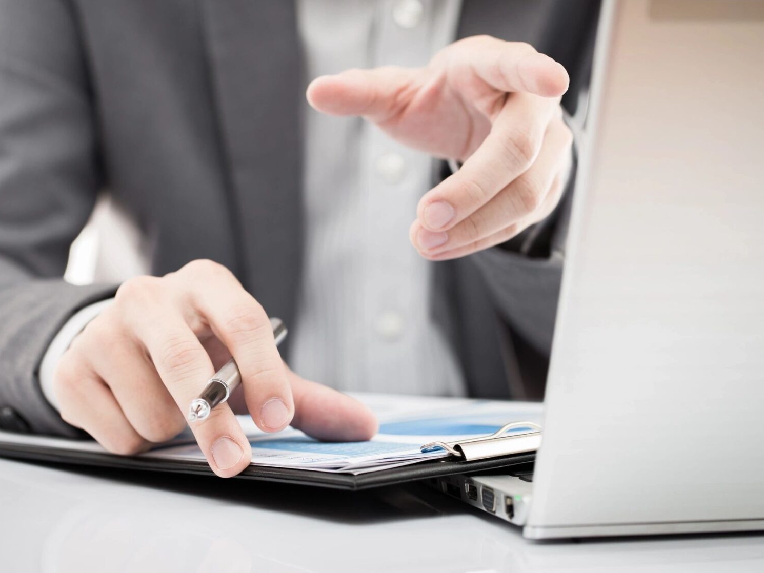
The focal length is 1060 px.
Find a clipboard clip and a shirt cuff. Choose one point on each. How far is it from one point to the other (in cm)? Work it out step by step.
Clipboard clip: at (494, 442), depth ≈ 55.9 cm
Shirt cuff: at (63, 347), depth ≈ 75.5 cm
Offset across the image ≈ 28.1 cm
Depth offset = 75.5 - 55.9 = 19.6 cm
Total distance = √(offset across the image² + depth offset²) = √(28.1² + 19.6²) = 34.3 cm
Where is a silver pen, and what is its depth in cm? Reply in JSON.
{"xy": [226, 381], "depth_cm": 58.3}
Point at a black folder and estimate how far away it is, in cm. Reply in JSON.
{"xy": [255, 472], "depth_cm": 55.9}
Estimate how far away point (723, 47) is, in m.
0.426
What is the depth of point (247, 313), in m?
0.618
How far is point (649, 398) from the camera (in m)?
0.461
